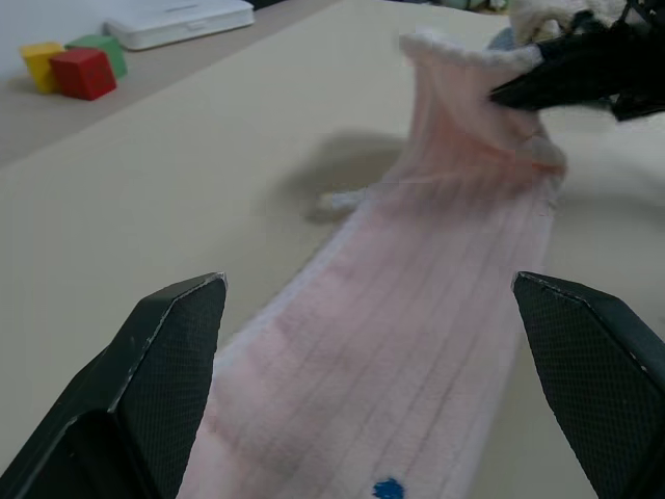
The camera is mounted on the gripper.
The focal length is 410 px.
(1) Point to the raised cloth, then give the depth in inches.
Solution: <456, 94>, 10.9 inches
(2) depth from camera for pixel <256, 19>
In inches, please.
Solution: 25.9
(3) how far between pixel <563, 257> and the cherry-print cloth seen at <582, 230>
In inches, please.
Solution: Not in frame.
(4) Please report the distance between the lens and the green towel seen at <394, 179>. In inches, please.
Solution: Green towel not visible.
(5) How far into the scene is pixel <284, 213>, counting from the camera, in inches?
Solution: 10.8
